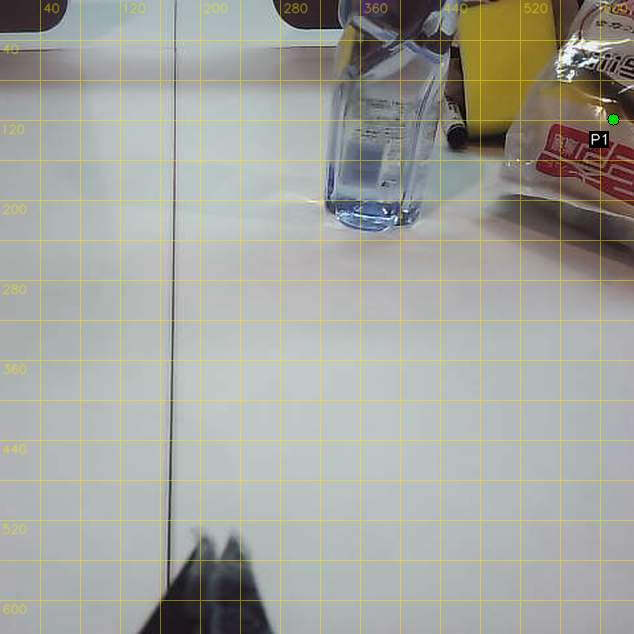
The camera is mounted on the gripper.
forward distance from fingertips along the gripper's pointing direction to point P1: 27 cm.
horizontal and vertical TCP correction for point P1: 18 cm to the right, then 0 cm up.
